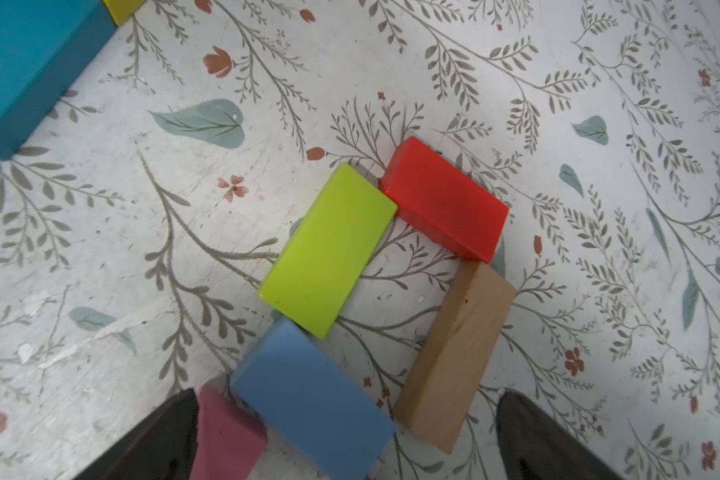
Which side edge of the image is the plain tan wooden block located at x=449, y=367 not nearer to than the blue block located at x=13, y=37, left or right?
Left.
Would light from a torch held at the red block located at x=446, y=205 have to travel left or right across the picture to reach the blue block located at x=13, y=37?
Left.
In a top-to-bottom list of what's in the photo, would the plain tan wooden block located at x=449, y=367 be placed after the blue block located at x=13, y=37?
Yes.
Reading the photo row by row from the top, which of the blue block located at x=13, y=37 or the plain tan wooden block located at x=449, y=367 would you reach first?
The blue block.
